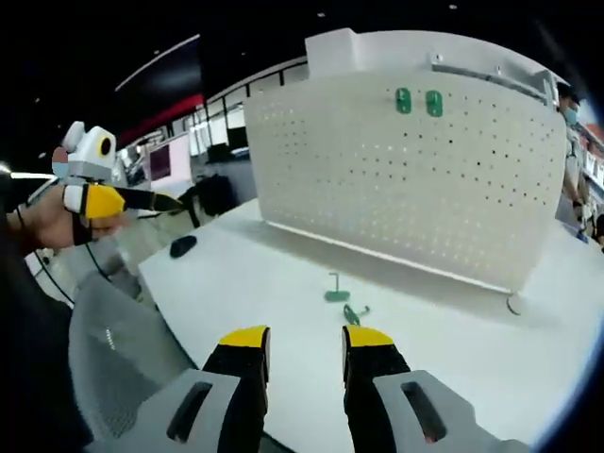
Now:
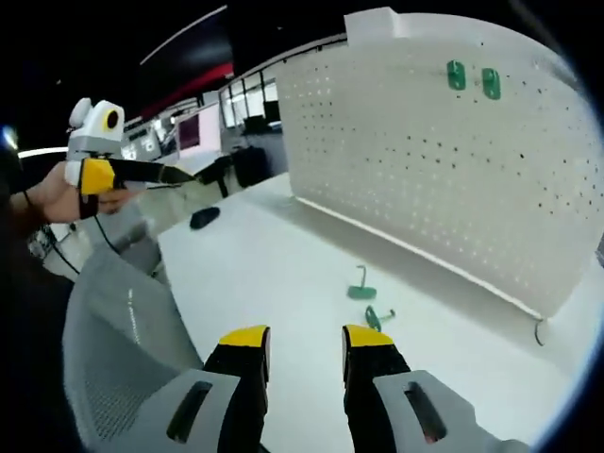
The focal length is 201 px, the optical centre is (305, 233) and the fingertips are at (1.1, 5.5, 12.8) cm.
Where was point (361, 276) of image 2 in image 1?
[335, 281]
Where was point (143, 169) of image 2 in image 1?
[137, 197]
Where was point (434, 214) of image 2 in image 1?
[392, 222]
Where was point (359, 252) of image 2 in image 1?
[329, 263]
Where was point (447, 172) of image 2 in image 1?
[400, 184]
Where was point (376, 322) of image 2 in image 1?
[354, 317]
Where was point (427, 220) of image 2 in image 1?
[386, 227]
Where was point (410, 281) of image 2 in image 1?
[378, 281]
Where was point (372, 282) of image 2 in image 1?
[344, 286]
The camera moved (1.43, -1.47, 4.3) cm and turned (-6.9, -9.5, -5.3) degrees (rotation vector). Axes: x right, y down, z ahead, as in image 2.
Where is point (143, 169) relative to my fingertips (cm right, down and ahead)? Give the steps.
Same point in image 1: (137, 197)
Lens distortion: large, but it mostly cancels out here
With the camera's turn undone = (137, 197) rotated by (6.9, 9.5, 5.3) degrees = (188, 164)
Parallax in x = 188 − 143 = 45 px
Pixels from centre = 188 − 305 = -117 px
Depth = (focal length × move right − pixels from centre × move ahead) ÷ parallax = (201 × 1.43 − (-117) × 4.3) ÷ 45 = (287.43 − (-503.1)) ÷ 45 = 790.53 ÷ 45 = 17.6 cm
Right of the camera ≈ -19.8 cm
Down from the camera ≈ -7.9 cm
From the fingertips = (right, down, depth) − fingertips = (-19.8, -7.9, 17.6) − (1.1, 5.5, 12.8) = (-20.9, -13.4, 4.8) cm
Would closing now pinch that exact spot? no
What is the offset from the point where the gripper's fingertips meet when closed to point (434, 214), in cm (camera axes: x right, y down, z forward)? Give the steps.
Same point in image 1: (392, 222)
Lens distortion: too large to triangulate
Estimated depth ≈ 27.9 cm
Right of the camera ≈ 21.2 cm
Down from the camera ≈ -3.2 cm
From the fingertips = (right, down, depth) − fingertips = (21.2, -3.2, 27.9) − (1.1, 5.5, 12.8) = (20.1, -8.7, 15.1) cm
Would closing now pinch that exact spot? no
